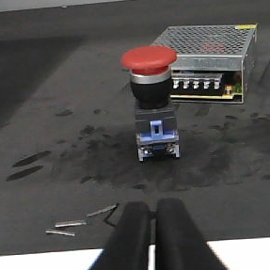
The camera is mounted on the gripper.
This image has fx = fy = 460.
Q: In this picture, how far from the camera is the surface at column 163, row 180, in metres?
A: 0.312 metres
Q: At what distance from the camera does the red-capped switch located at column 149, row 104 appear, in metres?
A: 0.321 metres
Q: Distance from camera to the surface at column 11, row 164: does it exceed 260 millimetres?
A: yes
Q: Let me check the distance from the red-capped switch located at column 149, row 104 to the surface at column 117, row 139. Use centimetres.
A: 6.5 centimetres
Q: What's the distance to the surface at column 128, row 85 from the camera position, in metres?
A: 0.479 metres
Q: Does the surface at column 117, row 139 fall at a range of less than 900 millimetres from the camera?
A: yes
